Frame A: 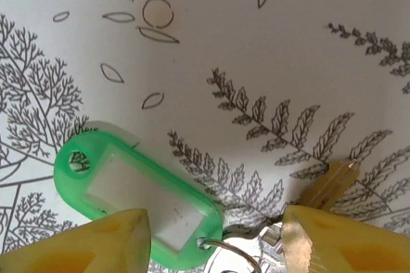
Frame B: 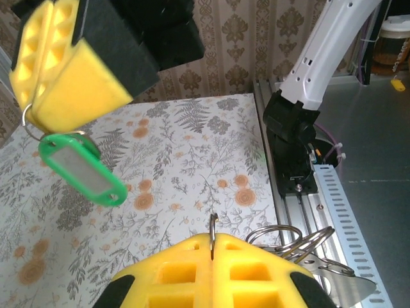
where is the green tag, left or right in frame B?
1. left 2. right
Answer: 1.
